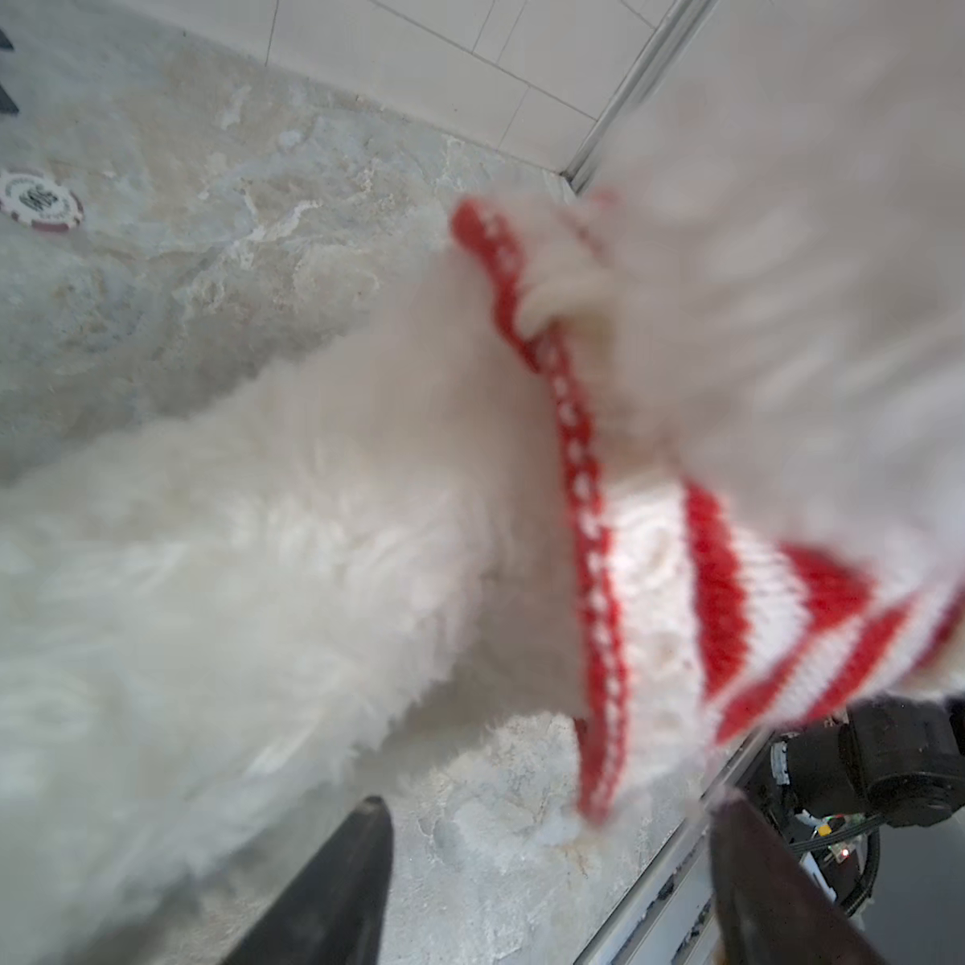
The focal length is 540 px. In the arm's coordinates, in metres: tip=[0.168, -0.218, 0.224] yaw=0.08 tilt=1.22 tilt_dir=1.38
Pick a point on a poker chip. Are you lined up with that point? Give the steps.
Poker chip: pixel (31, 199)
Spot straight below the gripper: (246, 916)
Offset right in the image ≈ -0.221 m
Offset up in the image ≈ 0.318 m
Image right, in the arm's axes = (cos(yaw), sin(yaw)) = (cos(0.08), sin(0.08)) = (0.997, 0.080)
Image up, in the arm's axes = (-sin(yaw), cos(yaw)) = (-0.080, 0.997)
Move = offset right × image right + offset up × image up = -0.221 × (0.997, 0.080) + 0.318 × (-0.080, 0.997) = (-0.246, 0.299) m
Target = tip + move = (0.168, -0.218) + (-0.246, 0.299) = (-0.078, 0.081) m
Length of the move = √((-0.246)² + 0.299²) = 0.387 m
Lined up (within 0.02 m)? 0.387 ≥ 0.02, so no
